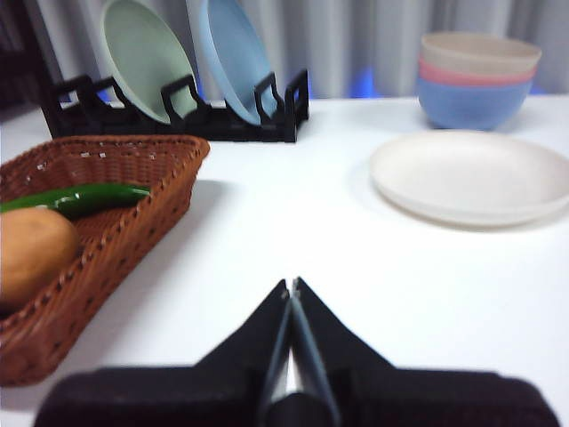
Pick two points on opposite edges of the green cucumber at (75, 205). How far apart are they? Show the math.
True size ≈ 3.1 cm
Edges: (72, 186), (78, 217)
Size in pixels = √((78 - 72)² + (217 - 186)²) = 32 px
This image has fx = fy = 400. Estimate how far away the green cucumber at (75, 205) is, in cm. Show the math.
Depth = focal length · true size / size in pixels = 400 · 3.1 / 32 = 38.8 cm
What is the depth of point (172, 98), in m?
0.64
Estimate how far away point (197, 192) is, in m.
0.47
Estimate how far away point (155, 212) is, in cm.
31.9
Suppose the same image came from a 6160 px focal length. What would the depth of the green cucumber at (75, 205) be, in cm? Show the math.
Depth = focal length · true size / size in pixels = 6160 · 3.1 / 32 = 596.8 cm
